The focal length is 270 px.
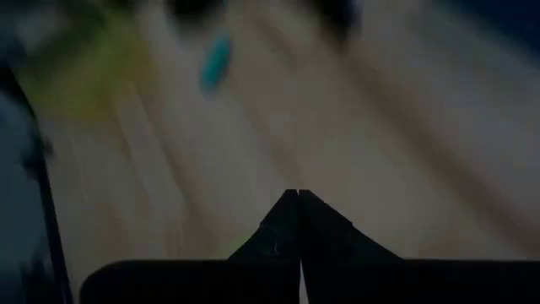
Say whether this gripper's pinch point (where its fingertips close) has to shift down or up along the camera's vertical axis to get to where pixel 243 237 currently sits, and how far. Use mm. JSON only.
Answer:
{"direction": "down", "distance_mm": 76}

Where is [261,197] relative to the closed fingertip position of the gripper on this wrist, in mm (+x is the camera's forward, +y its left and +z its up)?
(205, 23, -32)

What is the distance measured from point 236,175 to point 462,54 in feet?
0.938

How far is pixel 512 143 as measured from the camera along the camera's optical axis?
0.256m

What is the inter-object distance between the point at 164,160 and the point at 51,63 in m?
0.292

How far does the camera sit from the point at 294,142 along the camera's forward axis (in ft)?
1.058

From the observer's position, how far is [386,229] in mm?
266

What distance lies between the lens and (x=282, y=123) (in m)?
0.335

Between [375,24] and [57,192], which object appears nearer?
[375,24]

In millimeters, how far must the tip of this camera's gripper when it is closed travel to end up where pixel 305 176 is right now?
199

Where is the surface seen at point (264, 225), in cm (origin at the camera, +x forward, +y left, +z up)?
(7.3, 0.2, -1.9)

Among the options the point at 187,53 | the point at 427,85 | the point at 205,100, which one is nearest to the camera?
the point at 427,85

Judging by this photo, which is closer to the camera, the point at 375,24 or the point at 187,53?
the point at 375,24

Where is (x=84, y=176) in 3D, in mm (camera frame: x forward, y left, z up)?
(407, 281, -35)

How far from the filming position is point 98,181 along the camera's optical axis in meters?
0.396

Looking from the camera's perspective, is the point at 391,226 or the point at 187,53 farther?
the point at 187,53

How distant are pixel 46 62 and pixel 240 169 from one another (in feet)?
1.318

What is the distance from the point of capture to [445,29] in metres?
0.308

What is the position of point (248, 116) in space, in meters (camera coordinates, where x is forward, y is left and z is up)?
(0.352, 0.030, 0.048)

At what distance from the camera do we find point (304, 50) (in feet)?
1.172

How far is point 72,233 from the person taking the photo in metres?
0.381

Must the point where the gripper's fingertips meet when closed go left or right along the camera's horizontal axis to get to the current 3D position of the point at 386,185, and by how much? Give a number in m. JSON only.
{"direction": "right", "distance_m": 0.106}

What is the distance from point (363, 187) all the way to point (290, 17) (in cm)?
25.3

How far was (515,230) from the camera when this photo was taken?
236 mm

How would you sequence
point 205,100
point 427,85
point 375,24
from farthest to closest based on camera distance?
point 205,100 → point 375,24 → point 427,85

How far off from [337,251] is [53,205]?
493 millimetres

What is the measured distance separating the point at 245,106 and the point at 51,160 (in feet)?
1.116
